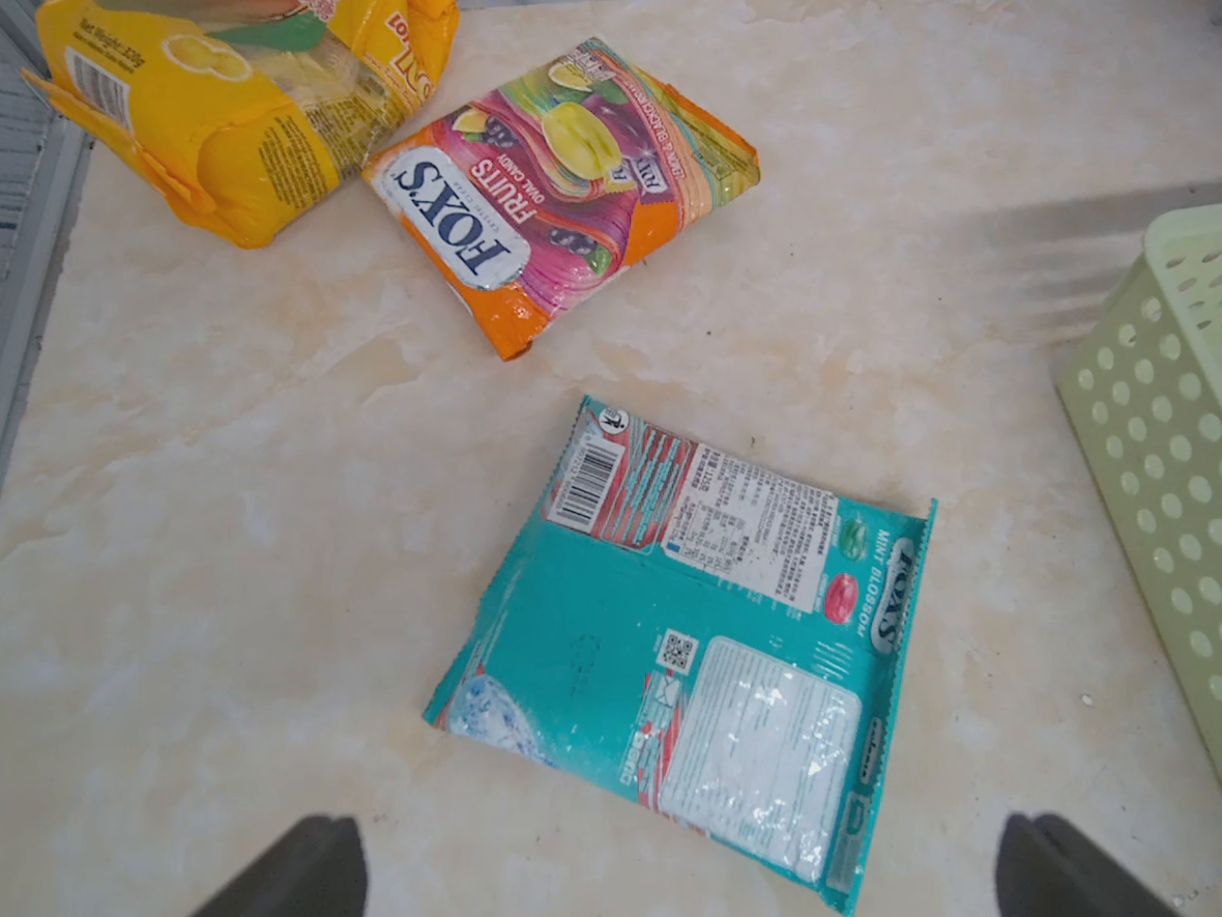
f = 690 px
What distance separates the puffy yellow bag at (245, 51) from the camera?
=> The depth is 31.8 centimeters.
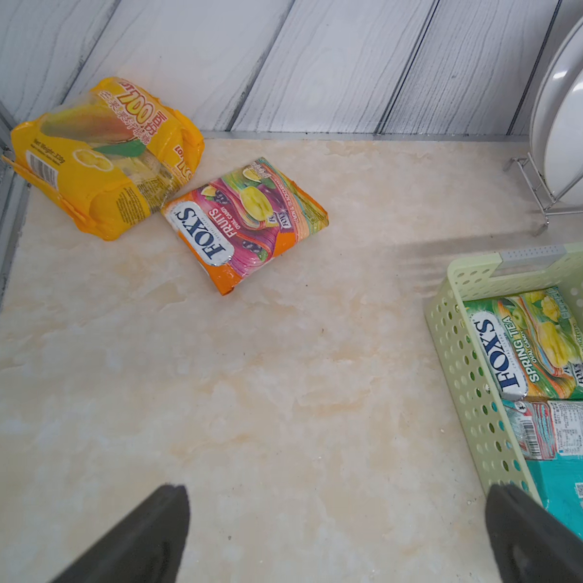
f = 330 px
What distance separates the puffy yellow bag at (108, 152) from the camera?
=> The depth is 34.9 centimeters.
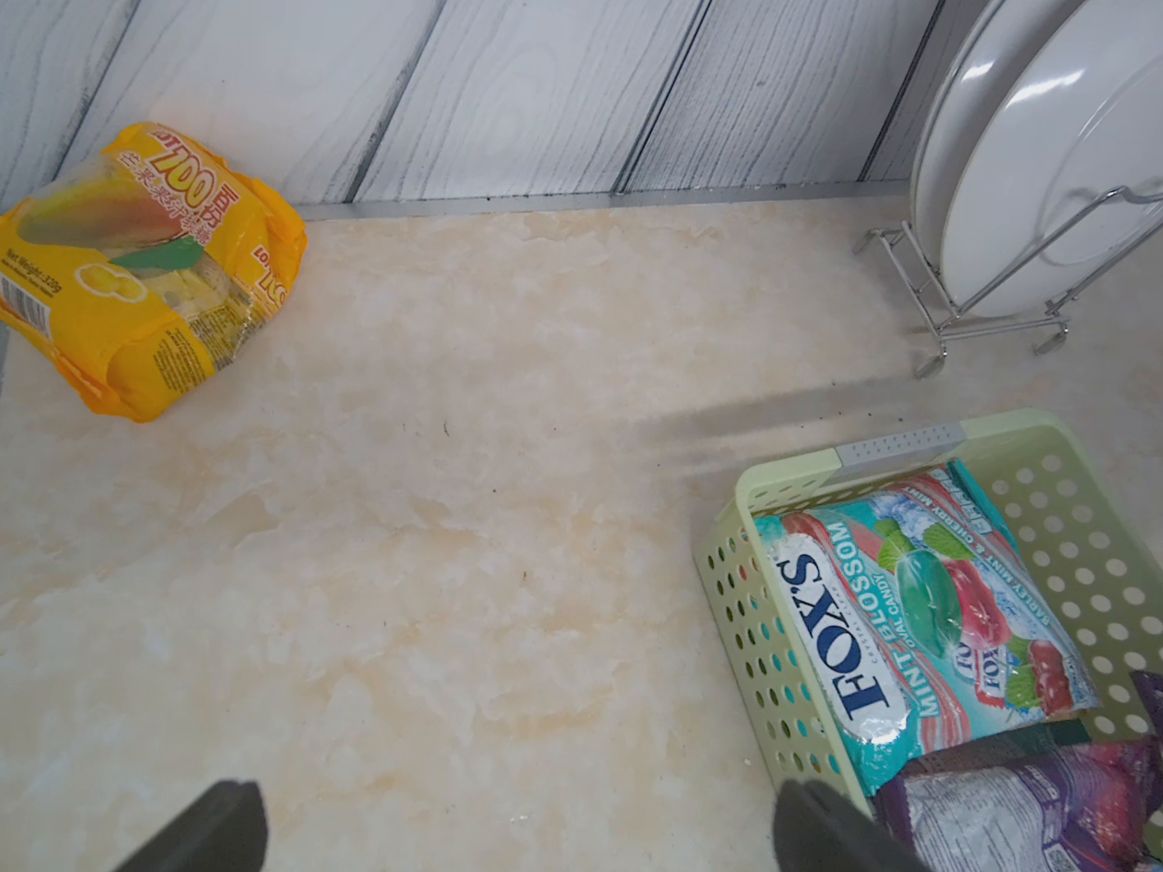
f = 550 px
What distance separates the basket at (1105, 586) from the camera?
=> The depth is 29.7 centimeters.
